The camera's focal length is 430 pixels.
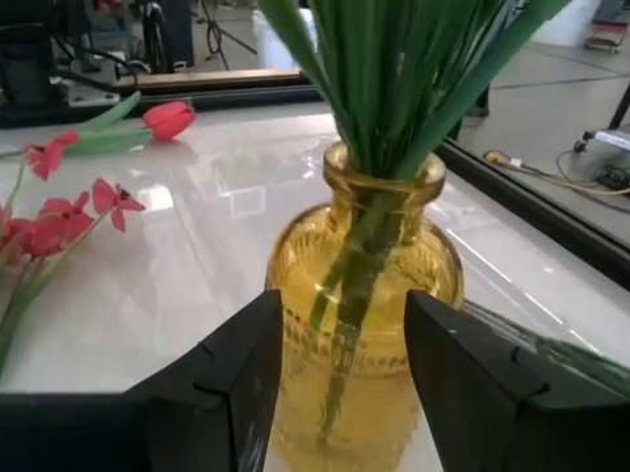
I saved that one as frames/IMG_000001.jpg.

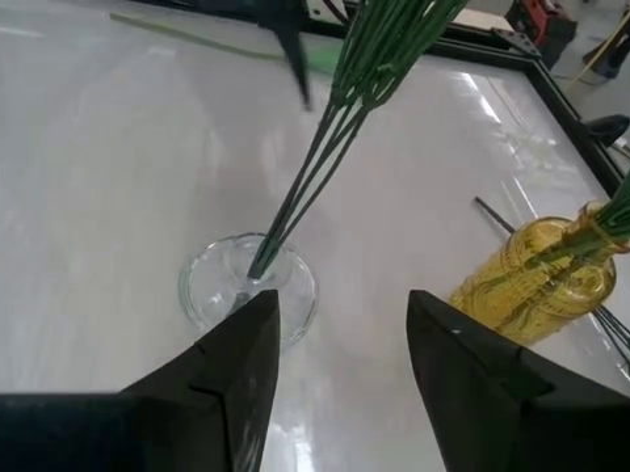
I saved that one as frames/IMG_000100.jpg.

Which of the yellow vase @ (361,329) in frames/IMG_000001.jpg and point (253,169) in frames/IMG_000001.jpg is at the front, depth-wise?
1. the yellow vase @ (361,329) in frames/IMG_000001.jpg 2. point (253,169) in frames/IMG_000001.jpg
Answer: 1
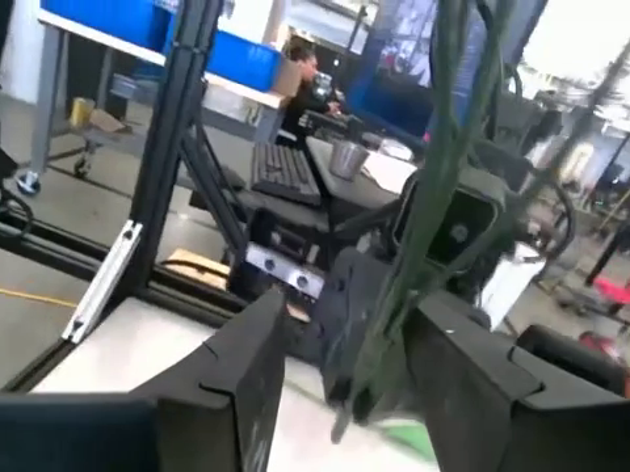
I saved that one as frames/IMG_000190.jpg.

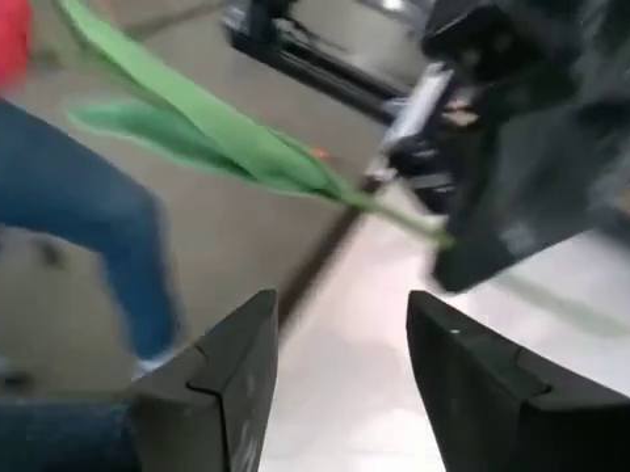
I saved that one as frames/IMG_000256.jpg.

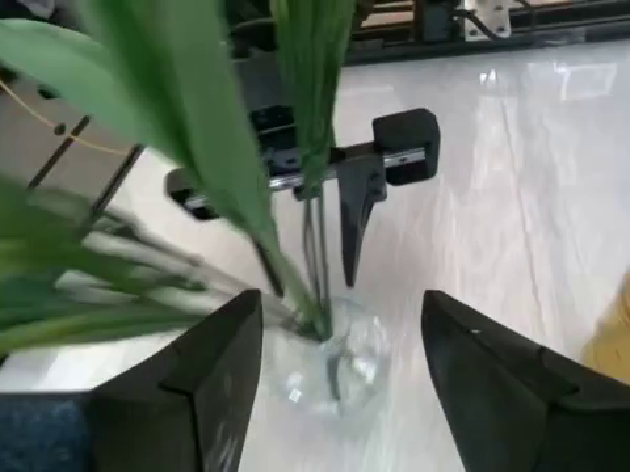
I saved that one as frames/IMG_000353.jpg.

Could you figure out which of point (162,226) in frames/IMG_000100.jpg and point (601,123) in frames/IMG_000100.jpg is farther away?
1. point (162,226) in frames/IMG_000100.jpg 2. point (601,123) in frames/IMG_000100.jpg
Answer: 2
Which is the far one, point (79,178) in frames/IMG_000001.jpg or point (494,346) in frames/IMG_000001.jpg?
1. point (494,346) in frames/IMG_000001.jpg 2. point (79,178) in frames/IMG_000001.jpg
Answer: 2
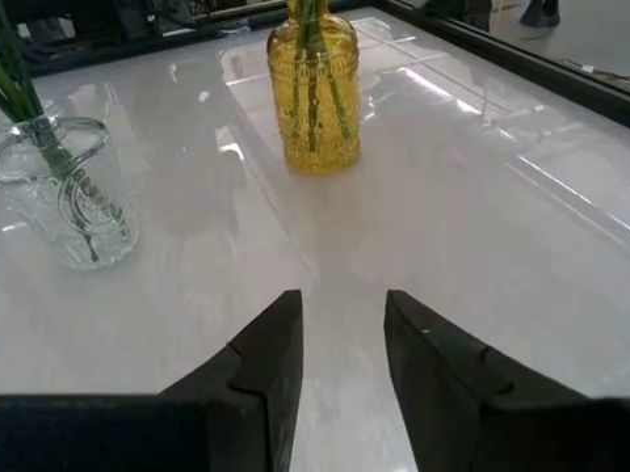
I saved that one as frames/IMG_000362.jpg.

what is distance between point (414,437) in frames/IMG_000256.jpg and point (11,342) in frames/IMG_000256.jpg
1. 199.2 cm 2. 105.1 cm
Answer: 2
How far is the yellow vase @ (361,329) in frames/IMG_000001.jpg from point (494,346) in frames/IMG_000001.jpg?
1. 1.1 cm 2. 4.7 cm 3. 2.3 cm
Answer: 2
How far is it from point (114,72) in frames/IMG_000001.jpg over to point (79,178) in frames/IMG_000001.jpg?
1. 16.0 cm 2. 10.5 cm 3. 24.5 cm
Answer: 3
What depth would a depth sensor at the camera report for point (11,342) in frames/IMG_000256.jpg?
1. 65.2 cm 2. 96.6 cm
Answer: 2
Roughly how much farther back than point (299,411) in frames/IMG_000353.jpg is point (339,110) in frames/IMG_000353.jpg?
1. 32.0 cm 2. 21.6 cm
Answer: 2
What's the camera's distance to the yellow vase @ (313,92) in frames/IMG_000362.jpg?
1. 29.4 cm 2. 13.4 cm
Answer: 1
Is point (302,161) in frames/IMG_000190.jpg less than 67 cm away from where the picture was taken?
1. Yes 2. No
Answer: 2
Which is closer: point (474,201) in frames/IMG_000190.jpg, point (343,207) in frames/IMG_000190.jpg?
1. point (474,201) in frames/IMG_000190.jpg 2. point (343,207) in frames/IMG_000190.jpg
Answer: 1
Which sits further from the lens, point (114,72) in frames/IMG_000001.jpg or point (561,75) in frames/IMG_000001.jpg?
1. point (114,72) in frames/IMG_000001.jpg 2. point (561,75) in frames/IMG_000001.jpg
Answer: 2
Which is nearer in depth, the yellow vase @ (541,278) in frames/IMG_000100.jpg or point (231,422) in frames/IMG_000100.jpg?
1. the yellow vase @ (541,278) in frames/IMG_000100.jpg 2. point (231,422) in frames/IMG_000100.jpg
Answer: 2
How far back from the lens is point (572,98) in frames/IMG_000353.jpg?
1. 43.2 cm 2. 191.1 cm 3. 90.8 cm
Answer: 1
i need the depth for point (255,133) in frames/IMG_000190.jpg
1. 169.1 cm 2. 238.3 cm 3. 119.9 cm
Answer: 2
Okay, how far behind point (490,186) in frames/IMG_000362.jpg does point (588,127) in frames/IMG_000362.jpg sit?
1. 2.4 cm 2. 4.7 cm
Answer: 2
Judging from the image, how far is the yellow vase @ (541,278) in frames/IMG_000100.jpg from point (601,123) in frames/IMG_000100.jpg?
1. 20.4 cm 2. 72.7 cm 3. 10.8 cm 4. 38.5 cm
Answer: 4
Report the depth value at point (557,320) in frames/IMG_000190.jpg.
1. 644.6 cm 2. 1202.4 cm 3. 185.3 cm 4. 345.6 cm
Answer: 4
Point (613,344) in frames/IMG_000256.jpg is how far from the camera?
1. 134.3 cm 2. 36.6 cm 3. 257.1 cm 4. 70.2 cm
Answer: 2
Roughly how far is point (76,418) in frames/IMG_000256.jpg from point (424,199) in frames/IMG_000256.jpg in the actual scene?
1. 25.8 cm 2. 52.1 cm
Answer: 1
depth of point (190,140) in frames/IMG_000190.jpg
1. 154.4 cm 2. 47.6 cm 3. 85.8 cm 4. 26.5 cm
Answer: 2
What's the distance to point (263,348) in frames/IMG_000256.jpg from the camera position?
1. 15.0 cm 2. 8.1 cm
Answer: 2
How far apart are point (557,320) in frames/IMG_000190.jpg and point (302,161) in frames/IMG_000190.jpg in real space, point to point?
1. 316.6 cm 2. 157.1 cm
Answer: 1
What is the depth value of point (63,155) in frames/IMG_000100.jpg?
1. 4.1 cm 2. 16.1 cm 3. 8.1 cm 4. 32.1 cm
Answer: 4
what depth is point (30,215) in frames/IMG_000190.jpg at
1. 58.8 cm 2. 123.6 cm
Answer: 1
